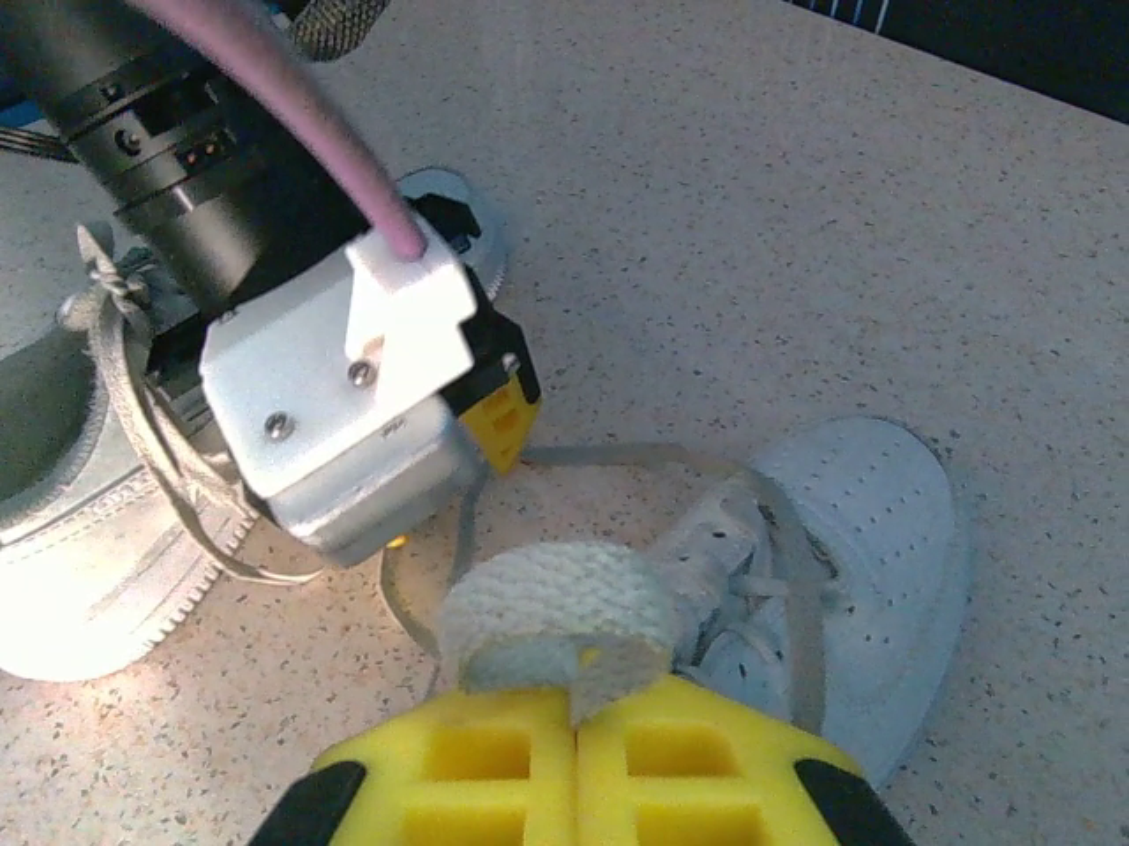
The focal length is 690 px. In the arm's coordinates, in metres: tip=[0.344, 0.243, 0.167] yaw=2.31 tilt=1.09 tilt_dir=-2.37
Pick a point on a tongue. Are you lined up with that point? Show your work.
Tongue: pixel (556, 608)
Where the gripper would land if lowered vertically: (577, 686)
Error right in the picture ≈ 0.000 m
Error up in the picture ≈ -0.001 m
Picture right, in the arm's axes = (cos(yaw), sin(yaw)) = (cos(2.31), sin(2.31)) = (-0.674, 0.739)
Picture up, in the arm's axes = (-sin(yaw), cos(yaw)) = (-0.739, -0.674)
Move = error right × picture right + error up × picture up = 0.000 × (-0.674, 0.739) + (-0.001) × (-0.739, -0.674) = (0.001, 0.001) m
New position = tip + move = (0.344, 0.243) + (0.001, 0.001) = (0.345, 0.244) m
Distance to move = √(0.001² + 0.001²) = 0.001 m
Lined up (within 0.02 m)? 0.001 < 0.02, so yes
